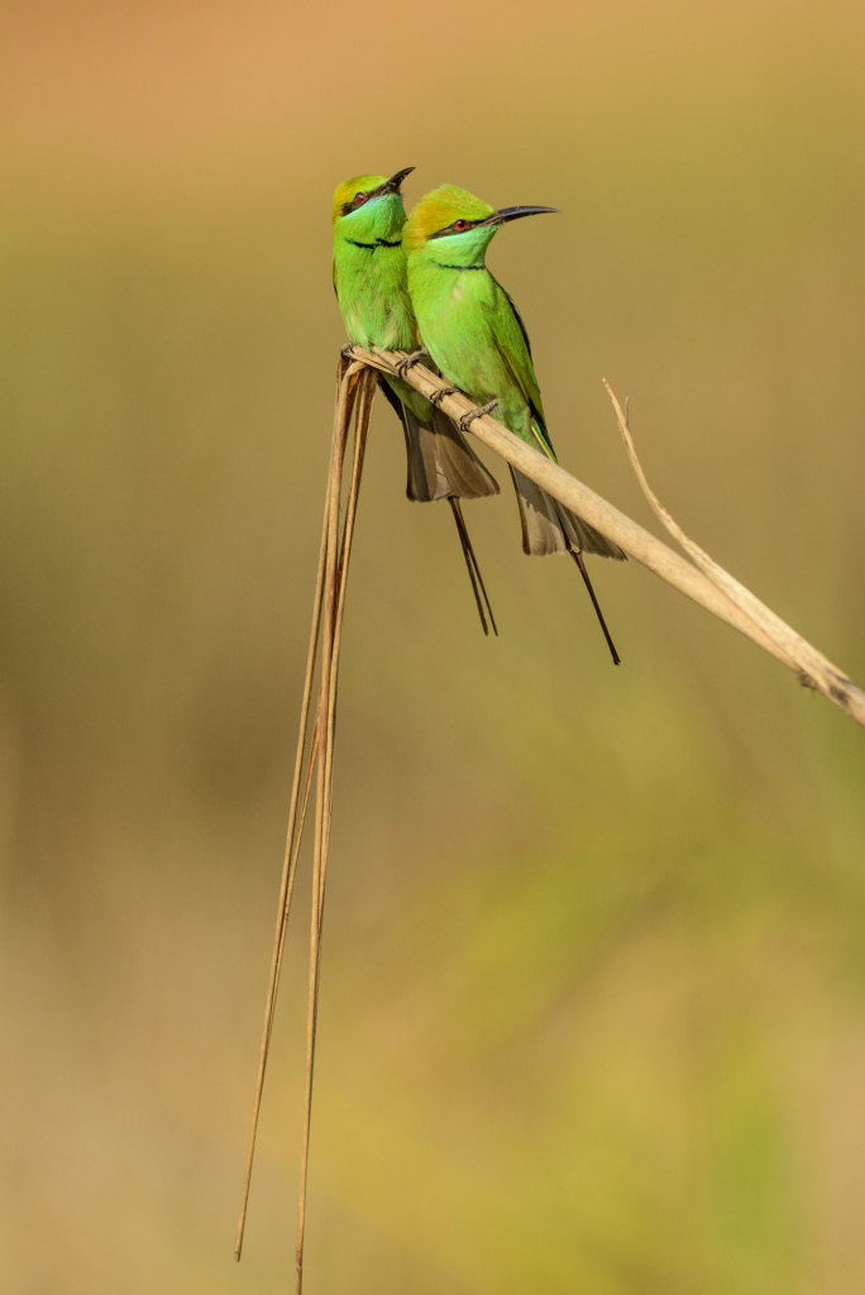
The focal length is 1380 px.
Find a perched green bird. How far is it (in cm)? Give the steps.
Pixel: (488, 352)
Endpoints: (430, 196), (616, 662)
Size in the image = √((616 − 430)² + (662 − 196)²) = 502 px
Actual size ≈ 20.4 cm
Distance from the camera = focal length × actual size ÷ size in the image = 1380 × 20.4 ÷ 502 = 56.1 cm
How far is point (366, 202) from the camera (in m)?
0.573
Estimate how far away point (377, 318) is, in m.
0.583
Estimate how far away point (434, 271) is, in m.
0.557
